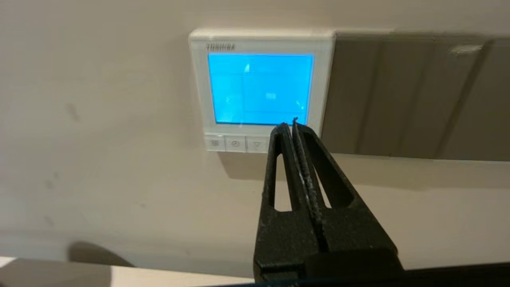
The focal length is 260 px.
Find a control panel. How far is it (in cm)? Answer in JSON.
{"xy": [260, 37], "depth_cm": 14.5}
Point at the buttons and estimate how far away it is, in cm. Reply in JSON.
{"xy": [235, 144], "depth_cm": 18.5}
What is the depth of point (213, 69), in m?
0.157
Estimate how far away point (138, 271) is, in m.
0.291
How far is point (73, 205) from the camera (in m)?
0.263
